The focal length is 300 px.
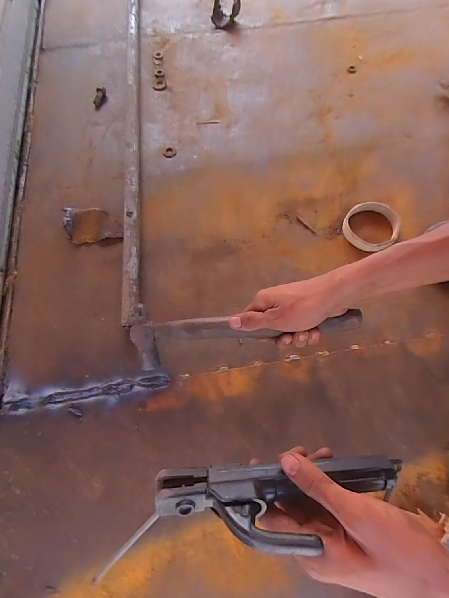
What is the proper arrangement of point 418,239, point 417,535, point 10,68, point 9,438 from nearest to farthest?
point 417,535 → point 418,239 → point 9,438 → point 10,68

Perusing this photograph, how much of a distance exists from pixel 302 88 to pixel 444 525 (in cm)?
76.1

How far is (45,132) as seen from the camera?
1.971 ft

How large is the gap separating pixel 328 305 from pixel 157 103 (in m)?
0.574

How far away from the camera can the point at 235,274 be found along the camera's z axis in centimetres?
49.2

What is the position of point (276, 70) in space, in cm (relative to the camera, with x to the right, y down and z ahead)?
(11.2, -49.3, 64.6)

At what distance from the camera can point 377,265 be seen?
30.4 centimetres

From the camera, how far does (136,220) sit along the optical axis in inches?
19.44

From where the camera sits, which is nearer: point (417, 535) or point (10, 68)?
point (417, 535)

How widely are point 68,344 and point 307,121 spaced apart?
606mm

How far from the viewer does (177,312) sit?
1.528 ft

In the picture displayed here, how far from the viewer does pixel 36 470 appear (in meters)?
0.381

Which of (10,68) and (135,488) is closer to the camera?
(135,488)

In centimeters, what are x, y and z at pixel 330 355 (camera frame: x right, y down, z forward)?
(15.3, 8.1, 43.3)

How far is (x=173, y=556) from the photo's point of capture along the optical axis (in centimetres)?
35.1

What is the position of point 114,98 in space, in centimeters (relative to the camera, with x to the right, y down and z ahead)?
(-23.0, -41.8, 62.6)

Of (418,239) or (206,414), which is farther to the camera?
(206,414)

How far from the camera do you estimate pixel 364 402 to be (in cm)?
41.2

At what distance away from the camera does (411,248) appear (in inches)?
11.47

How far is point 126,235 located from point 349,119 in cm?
49.8

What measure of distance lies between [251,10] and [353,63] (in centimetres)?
29.7

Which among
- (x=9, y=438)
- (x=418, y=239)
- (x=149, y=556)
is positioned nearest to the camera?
(x=418, y=239)

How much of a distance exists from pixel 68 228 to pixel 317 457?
1.580ft
